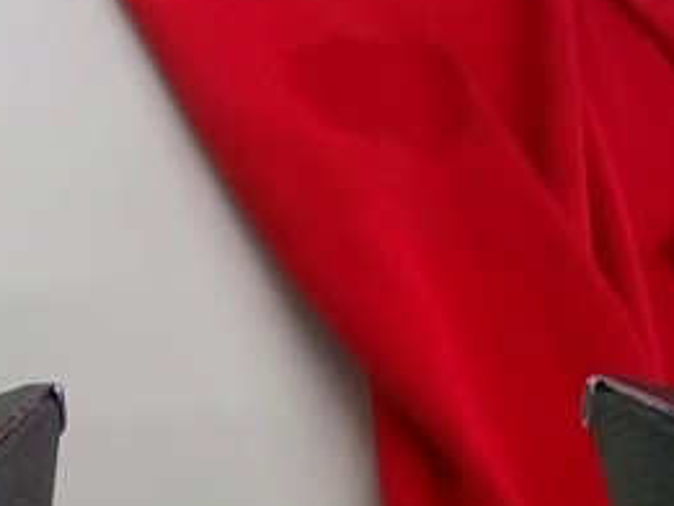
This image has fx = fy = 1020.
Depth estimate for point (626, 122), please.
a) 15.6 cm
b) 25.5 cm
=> b
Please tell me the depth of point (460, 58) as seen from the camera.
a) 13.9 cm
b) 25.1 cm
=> b
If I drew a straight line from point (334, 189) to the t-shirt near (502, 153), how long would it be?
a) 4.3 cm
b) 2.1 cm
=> a
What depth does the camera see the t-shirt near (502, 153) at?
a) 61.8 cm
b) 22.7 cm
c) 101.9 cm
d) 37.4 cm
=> b
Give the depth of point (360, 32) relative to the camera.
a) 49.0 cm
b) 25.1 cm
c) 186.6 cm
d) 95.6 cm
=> b
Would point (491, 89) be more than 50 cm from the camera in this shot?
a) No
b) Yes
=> a
